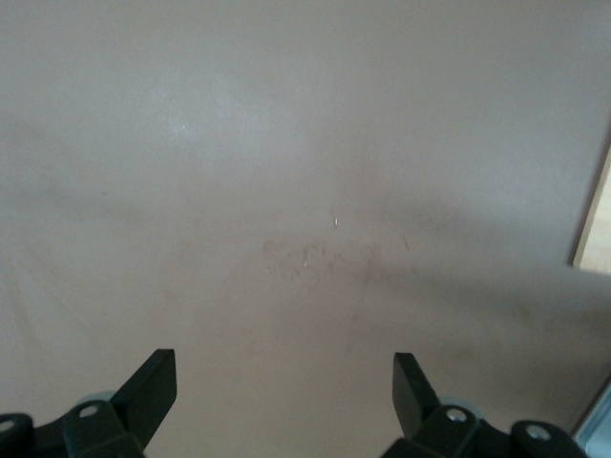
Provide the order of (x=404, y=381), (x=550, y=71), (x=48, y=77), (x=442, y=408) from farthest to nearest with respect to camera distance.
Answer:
(x=48, y=77), (x=550, y=71), (x=404, y=381), (x=442, y=408)

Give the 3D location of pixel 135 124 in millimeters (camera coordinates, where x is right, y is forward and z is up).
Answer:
(-257, 546, 161)

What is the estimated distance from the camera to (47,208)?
57.9 centimetres

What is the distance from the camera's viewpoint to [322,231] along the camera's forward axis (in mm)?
555

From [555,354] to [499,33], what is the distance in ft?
1.56

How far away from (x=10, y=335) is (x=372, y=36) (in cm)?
75.4

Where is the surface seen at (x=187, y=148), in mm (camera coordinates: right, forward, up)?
(-179, 547, 126)

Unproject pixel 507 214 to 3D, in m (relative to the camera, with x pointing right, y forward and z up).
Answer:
(0.287, 0.531, 0.027)

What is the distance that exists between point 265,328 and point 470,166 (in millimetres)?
393

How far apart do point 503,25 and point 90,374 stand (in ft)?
2.73

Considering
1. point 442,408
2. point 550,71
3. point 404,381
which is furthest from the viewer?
point 550,71

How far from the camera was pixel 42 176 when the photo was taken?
570mm

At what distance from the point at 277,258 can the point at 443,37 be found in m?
0.39

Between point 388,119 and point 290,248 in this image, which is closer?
point 388,119

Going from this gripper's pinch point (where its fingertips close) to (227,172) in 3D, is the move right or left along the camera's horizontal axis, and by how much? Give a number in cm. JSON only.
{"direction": "left", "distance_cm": 11.0}

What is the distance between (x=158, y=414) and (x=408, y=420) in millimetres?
89

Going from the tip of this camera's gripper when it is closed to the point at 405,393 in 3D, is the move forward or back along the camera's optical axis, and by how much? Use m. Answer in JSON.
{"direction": "back", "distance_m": 0.031}

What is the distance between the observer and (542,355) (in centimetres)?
56.5

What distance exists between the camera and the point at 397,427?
1.980 ft

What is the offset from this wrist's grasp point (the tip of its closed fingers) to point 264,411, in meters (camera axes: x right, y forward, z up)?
(-0.063, 0.452, -0.237)

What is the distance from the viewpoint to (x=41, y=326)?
61.9 cm

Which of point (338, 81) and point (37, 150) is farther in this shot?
point (37, 150)

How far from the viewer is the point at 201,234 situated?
57.0cm

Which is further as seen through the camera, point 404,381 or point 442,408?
point 404,381

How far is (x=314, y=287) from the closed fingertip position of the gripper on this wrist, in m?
0.41

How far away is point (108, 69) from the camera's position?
534 millimetres

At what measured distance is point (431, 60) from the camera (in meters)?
0.50
